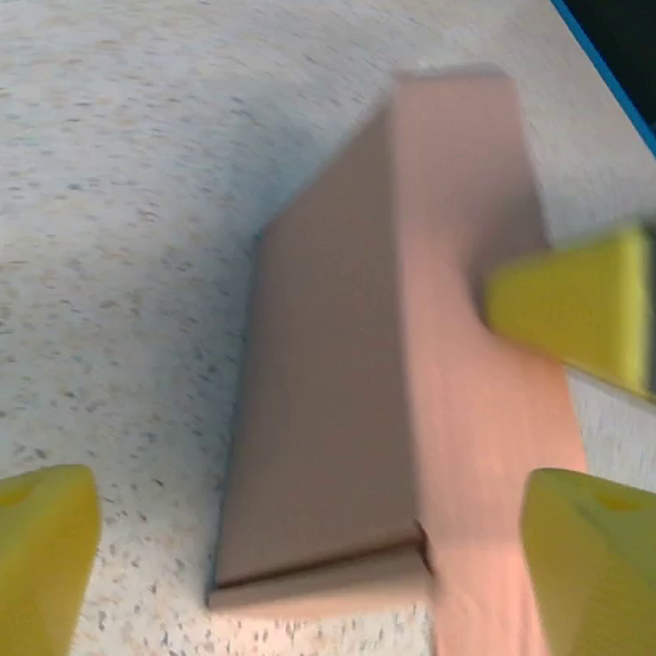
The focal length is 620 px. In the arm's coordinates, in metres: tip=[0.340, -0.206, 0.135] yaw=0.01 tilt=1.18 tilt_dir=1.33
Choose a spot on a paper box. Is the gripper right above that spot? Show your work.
Paper box: at (348, 369)
Going straight down, the gripper lands at: (81, 605)
Offset right in the image ~ 0.039 m
Offset up in the image ~ 0.052 m
Image right, in the arm's axes = (cos(yaw), sin(yaw)) = (cos(0.01), sin(0.01)) = (1.000, 0.010)
Image up, in the arm's axes = (-sin(yaw), cos(yaw)) = (-0.010, 1.000)
Move = offset right * image right + offset up * image up = 0.039 * (1.000, 0.010) + 0.052 * (-0.010, 1.000) = (0.038, 0.052) m
Target = tip + move = (0.340, -0.206) + (0.038, 0.052) = (0.378, -0.154) m
Length of the move = sqrt(0.038**2 + 0.052**2) = 0.064 m
Lined up (within 0.02 m)? 0.064 >= 0.02, so no
